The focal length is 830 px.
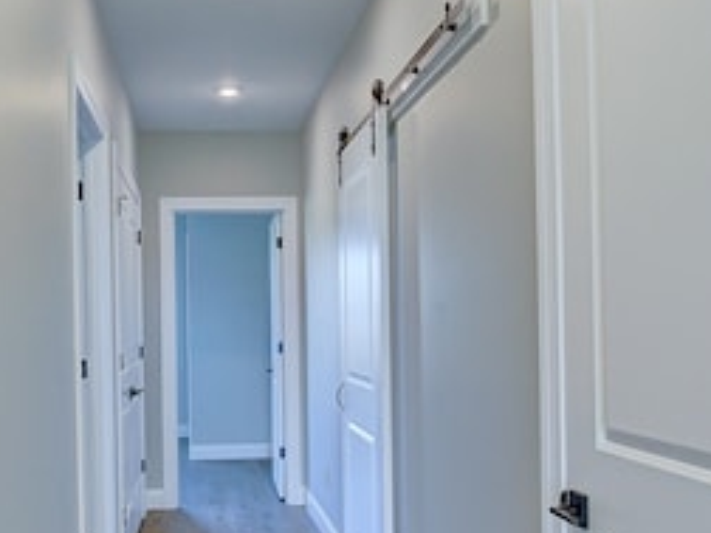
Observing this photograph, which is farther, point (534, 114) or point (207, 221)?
point (207, 221)

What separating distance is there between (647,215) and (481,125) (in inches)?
32.6

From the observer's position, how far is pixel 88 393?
328 centimetres

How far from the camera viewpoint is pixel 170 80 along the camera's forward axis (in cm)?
453

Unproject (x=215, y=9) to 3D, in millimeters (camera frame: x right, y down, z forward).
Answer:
(-615, -1086, 3618)

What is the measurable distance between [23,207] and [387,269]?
4.81 feet

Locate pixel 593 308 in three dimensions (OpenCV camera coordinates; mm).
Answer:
(428, 84, 1596)

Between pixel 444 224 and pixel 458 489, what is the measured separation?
767 millimetres

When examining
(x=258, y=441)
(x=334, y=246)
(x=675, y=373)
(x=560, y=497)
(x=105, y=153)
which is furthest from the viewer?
(x=258, y=441)

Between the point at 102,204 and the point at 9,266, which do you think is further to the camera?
the point at 102,204

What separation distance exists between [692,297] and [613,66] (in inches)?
17.9

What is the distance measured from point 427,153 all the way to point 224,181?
3.17 metres

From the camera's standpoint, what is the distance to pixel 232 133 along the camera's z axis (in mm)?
5717

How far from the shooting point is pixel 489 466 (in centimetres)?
213

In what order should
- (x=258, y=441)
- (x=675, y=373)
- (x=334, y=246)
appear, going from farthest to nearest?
1. (x=258, y=441)
2. (x=334, y=246)
3. (x=675, y=373)

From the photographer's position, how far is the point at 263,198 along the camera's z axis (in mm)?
5685

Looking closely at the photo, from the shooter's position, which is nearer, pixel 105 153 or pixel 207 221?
pixel 105 153

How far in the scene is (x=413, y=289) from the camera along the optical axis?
9.52 feet

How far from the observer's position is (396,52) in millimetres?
3128

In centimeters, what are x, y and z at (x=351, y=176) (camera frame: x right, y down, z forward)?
(-4, -39, 374)

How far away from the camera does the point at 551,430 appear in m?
1.73

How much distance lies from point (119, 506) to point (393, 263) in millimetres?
1763

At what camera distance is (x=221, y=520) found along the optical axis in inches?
206
